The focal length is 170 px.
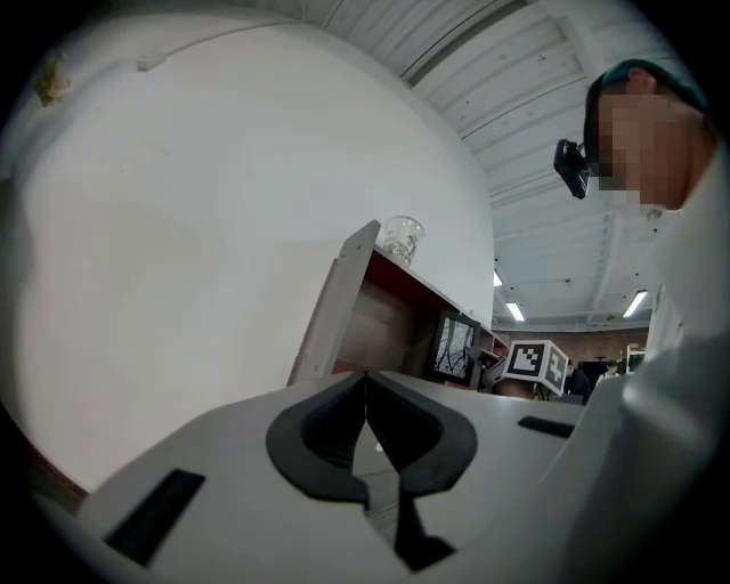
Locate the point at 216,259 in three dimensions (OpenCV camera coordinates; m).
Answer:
(-0.271, -0.057, 0.257)

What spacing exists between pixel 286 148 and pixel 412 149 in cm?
55.9

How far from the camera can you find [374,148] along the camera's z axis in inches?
19.38

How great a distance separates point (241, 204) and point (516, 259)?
11.249 ft

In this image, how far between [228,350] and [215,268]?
152mm

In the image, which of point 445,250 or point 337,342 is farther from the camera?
point 445,250

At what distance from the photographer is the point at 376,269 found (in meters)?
0.35

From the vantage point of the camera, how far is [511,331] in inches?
176.60

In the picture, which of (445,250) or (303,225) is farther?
(445,250)

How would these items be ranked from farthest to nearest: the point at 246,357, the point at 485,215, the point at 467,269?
1. the point at 485,215
2. the point at 467,269
3. the point at 246,357

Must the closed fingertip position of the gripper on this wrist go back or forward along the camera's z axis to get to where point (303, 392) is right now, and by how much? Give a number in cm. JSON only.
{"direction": "back", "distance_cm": 3.3}

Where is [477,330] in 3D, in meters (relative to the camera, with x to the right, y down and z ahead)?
(0.270, 0.094, 0.362)

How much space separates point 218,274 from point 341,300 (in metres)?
0.23

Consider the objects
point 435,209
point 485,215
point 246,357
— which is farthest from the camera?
point 485,215

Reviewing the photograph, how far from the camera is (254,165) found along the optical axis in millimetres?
296

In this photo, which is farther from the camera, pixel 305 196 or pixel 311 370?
pixel 305 196

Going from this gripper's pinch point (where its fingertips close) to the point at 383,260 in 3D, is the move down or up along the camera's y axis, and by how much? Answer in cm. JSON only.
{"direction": "up", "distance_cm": 10.7}

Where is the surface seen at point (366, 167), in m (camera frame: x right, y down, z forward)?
(0.008, -0.382, 0.465)

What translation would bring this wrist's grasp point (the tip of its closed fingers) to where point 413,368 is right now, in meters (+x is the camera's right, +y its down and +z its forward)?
(0.133, 0.171, 0.348)

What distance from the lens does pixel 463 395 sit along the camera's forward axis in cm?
7.1

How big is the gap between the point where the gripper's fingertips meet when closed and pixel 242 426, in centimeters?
8.3

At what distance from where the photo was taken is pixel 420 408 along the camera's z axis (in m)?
0.06

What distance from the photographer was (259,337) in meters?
0.29

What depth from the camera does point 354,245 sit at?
33.2 centimetres

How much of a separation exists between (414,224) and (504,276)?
3.60 metres

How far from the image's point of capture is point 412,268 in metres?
0.52

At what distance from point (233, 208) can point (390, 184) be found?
460 mm
